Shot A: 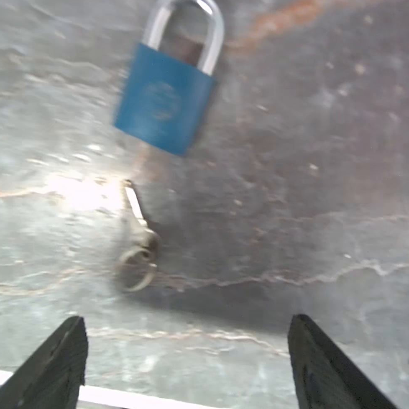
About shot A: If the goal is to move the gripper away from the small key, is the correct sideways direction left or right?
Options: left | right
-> right
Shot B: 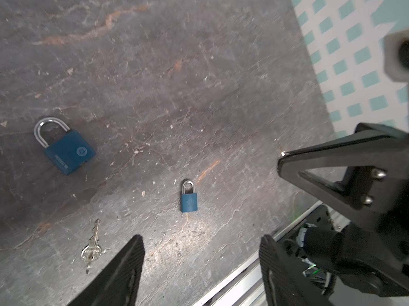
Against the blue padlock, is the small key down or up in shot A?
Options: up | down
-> down
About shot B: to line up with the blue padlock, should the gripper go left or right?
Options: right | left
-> left
